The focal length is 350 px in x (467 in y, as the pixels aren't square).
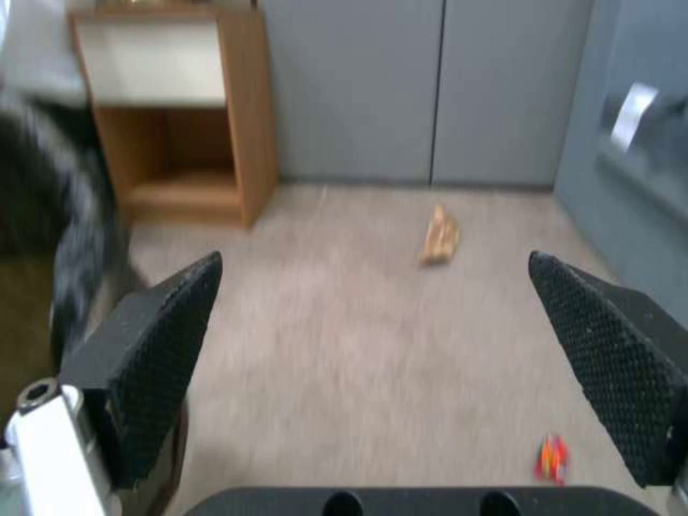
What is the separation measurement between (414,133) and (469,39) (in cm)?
25.9

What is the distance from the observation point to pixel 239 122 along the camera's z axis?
3.018ft

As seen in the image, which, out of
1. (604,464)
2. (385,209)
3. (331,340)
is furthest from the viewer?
(385,209)

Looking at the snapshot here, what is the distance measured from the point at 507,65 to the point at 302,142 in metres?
0.675

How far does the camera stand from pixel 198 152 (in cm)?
125.9

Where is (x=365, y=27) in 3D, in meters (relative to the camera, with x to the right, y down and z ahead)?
(0.064, -0.516, 1.048)

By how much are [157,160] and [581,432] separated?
1247 mm

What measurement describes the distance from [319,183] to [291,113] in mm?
205

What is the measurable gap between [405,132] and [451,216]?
26.7 cm

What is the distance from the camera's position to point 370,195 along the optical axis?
1189 mm

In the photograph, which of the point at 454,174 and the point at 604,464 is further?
the point at 454,174

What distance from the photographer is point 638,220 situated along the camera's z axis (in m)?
0.674

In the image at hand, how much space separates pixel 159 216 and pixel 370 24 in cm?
77.0

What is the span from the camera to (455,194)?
1188mm

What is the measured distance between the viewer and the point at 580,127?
90.3 centimetres

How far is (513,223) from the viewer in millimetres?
1022

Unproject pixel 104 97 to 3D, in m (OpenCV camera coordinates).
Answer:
(-0.618, -0.308, 0.896)

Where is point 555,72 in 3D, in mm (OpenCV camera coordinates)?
(628, -411, 1028)

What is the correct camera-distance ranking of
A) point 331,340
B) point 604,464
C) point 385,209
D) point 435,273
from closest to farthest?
point 604,464 < point 331,340 < point 435,273 < point 385,209

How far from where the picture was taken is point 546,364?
2.058ft

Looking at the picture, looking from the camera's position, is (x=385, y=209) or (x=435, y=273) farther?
(x=385, y=209)

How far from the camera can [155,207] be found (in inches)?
41.15
